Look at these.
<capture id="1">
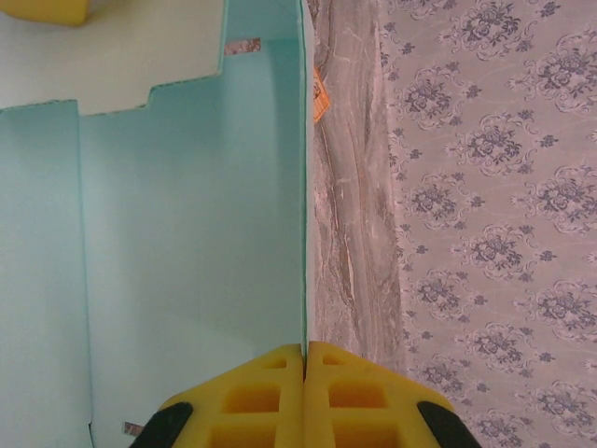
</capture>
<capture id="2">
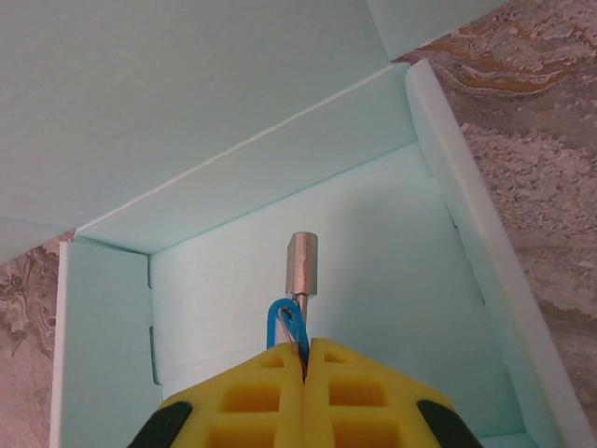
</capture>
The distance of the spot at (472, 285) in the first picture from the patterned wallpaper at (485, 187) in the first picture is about 11.5 centimetres.
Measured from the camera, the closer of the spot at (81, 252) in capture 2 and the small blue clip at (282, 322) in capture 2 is the small blue clip at (282, 322) in capture 2.
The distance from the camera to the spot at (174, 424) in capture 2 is 5.8 centimetres.
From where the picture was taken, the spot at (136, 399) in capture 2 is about 15.2 centimetres away.
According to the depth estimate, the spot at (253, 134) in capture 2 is 12.1 centimetres from the camera.
